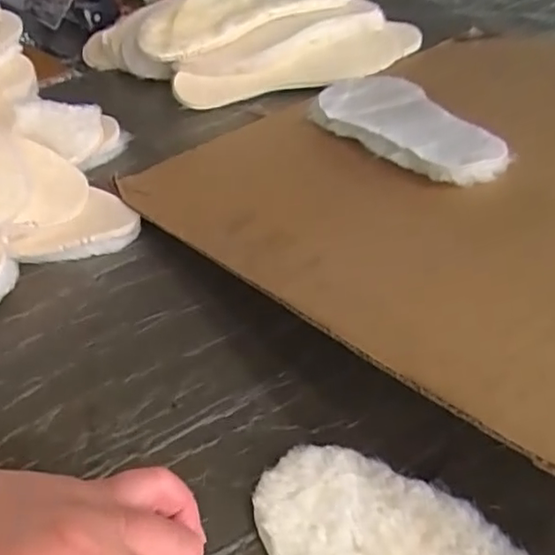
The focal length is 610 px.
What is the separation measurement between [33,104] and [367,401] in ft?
1.43

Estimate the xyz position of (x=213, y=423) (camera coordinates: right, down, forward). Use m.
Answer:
(-0.041, 0.093, 0.391)

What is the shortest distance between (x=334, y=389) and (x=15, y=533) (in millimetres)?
237

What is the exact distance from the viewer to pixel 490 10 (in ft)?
2.95

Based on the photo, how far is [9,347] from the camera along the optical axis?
442 millimetres

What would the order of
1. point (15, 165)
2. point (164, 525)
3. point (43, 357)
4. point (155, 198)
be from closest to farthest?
point (164, 525) → point (43, 357) → point (15, 165) → point (155, 198)

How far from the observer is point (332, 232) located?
0.45 meters

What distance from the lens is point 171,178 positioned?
581 mm

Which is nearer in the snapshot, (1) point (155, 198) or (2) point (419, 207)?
(2) point (419, 207)

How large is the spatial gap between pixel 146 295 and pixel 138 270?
35 mm

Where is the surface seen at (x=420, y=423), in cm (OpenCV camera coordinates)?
(8.8, 9.0, 38.4)

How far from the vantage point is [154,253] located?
1.698 ft

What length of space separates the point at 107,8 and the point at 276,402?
0.67 meters

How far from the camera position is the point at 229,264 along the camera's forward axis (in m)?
0.43

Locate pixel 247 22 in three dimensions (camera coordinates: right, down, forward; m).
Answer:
(-0.036, -0.307, 0.720)

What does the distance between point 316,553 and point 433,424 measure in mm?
113

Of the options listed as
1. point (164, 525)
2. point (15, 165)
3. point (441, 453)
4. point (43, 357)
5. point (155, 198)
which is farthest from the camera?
point (155, 198)

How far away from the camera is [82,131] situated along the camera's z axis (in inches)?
23.58

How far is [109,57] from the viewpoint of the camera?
0.77m

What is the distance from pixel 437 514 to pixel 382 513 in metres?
0.03

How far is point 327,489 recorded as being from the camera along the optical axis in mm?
342

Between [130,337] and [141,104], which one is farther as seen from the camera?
[141,104]

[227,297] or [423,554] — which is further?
[227,297]
